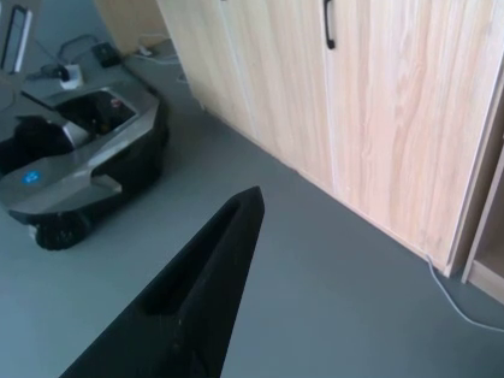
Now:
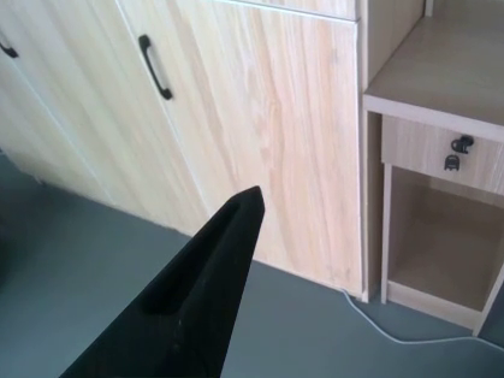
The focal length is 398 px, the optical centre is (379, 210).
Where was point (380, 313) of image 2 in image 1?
[458, 290]
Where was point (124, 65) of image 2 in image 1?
[304, 15]
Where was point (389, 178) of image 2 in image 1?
out of view
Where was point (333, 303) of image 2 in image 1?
[416, 271]
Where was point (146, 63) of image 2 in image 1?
[323, 15]
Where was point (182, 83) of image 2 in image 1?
[347, 37]
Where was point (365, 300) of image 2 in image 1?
[446, 274]
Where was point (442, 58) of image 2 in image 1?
out of view
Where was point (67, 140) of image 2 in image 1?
[237, 75]
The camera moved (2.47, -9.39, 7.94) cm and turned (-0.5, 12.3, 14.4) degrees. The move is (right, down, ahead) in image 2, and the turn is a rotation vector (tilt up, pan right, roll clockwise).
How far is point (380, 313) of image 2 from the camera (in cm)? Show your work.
Match in image 1: (458, 290)
Lens distortion: small
Without the rotation = (458, 290) rotated by (0.5, -12.3, -14.4) degrees = (389, 274)
Disparity in y = 274 - 313 = -39 px
Pixels from centre = 274 - 210 = 64 px
Depth = (focal length * move down - pixels from centre * move ahead) / disparity = (398 * (-9.39) - 64 * 7.94) / (-39) = (-3737.22 - 508.16) / (-39) = -4245.38 / (-39) = 108.9 cm
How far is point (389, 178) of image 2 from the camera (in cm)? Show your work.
Match in image 1: out of view, so can't triangulate
Depth ≈ 75.1 cm
